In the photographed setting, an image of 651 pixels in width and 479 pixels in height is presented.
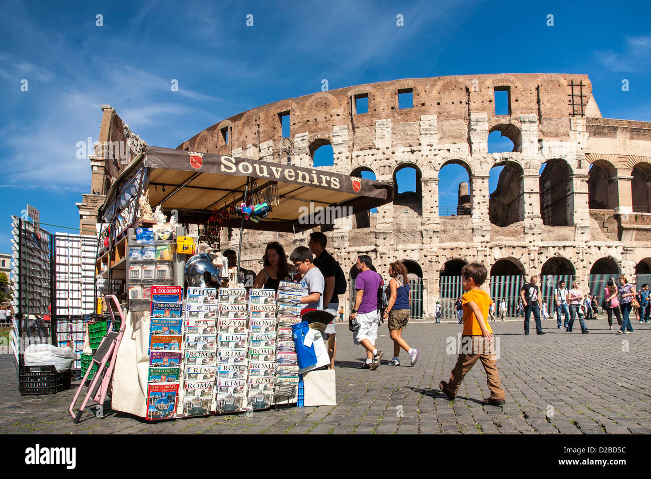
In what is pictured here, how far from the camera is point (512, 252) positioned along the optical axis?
75.3 ft

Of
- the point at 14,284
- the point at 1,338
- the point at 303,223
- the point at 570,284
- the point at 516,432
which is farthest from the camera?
the point at 570,284

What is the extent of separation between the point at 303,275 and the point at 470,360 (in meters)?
2.11

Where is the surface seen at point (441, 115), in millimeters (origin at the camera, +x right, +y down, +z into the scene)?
(5947, -6332, 23953)

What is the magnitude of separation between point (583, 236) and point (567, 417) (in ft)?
71.5

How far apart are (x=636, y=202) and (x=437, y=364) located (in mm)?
27109

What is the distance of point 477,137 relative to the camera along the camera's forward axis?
23531 millimetres

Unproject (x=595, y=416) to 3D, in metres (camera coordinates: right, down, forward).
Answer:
(2.33, 1.53, 4.04)

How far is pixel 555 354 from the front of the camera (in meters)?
8.36

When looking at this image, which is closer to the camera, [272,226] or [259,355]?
[259,355]

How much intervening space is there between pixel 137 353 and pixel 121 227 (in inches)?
94.5

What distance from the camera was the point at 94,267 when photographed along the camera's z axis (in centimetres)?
824

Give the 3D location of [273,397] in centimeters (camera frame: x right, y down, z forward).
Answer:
(-51, 156, 462)

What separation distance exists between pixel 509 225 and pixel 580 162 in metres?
4.82

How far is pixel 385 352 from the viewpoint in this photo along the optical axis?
31.2ft

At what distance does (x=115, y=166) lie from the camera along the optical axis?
1033 inches

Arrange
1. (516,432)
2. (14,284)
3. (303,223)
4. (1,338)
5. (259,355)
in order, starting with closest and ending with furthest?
1. (516,432)
2. (259,355)
3. (14,284)
4. (303,223)
5. (1,338)

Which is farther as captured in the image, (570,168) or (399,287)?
(570,168)

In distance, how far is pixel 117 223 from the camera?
650 cm

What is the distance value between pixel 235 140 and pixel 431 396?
2555 cm

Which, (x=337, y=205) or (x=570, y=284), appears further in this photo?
(x=570, y=284)

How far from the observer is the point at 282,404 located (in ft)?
15.3

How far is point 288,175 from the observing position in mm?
5891
